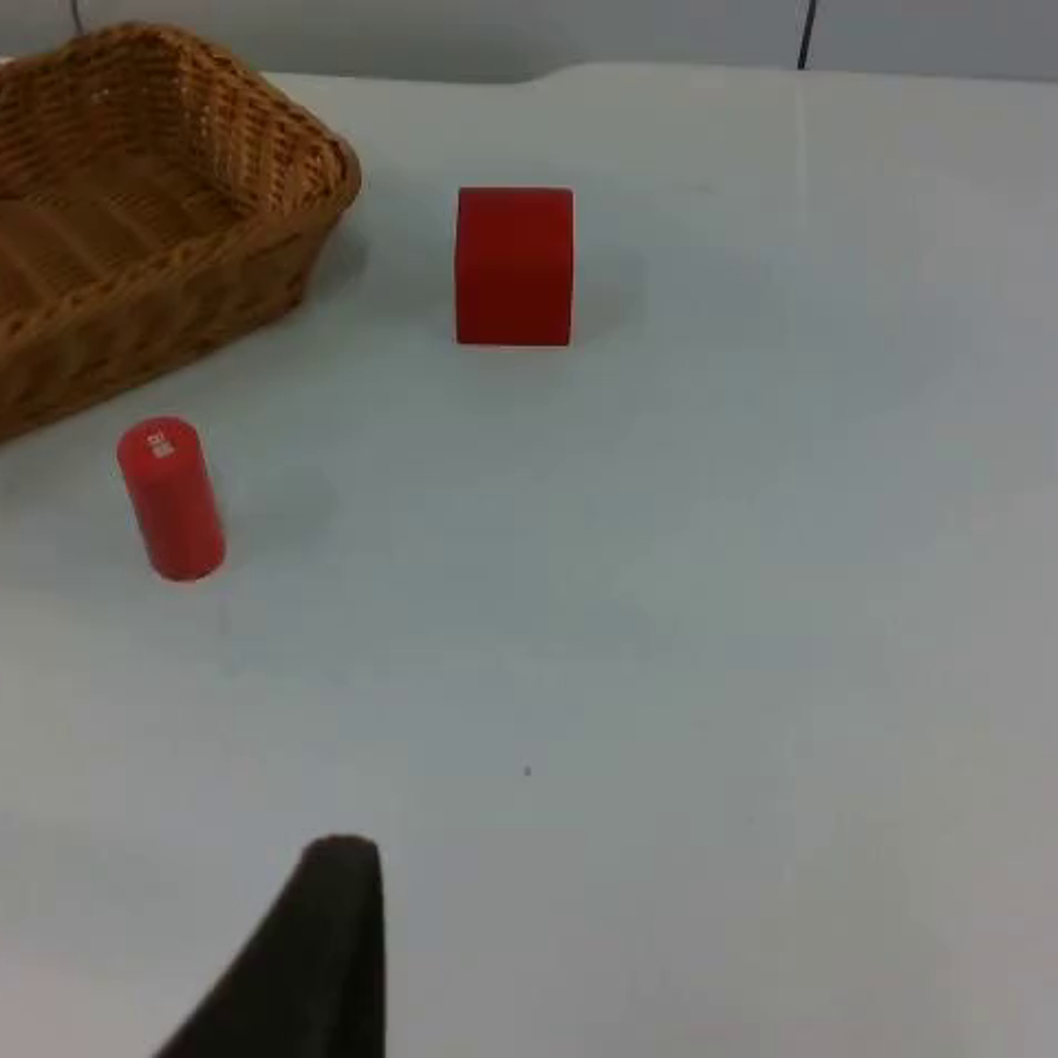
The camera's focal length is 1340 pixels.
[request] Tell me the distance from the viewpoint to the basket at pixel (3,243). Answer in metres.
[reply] roughly 0.639 metres
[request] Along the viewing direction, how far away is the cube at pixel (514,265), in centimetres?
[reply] roughly 55.3 centimetres
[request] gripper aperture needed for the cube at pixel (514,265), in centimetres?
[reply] roughly 4.9 centimetres
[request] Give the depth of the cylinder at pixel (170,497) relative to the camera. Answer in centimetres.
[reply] roughly 47.0 centimetres
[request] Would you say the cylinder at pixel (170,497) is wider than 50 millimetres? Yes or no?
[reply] no
